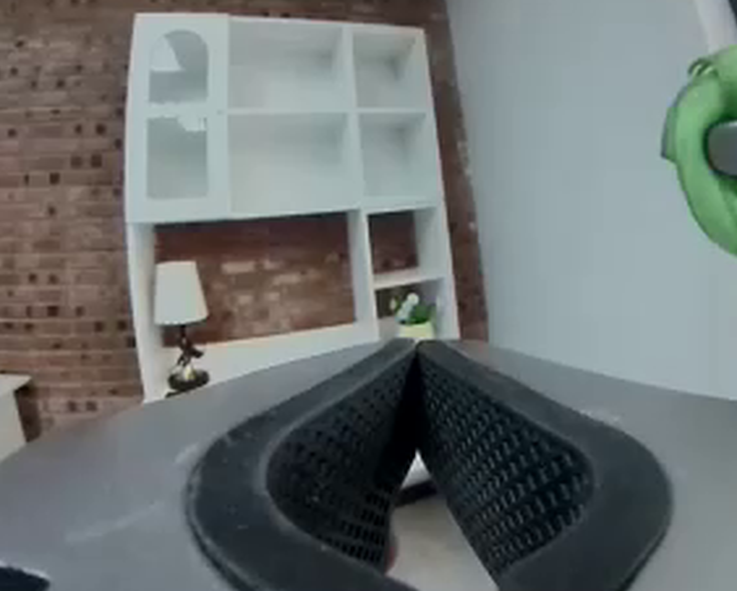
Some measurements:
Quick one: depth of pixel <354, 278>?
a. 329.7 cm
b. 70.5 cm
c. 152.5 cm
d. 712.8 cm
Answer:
c.
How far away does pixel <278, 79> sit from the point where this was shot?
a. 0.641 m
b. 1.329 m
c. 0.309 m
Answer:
b.
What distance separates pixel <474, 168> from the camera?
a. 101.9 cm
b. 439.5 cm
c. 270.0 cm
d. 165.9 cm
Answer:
d.
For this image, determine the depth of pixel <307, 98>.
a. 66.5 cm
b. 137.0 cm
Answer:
b.
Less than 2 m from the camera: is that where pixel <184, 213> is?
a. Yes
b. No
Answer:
a.
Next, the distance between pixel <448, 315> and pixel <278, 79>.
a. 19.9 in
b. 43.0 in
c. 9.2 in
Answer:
b.
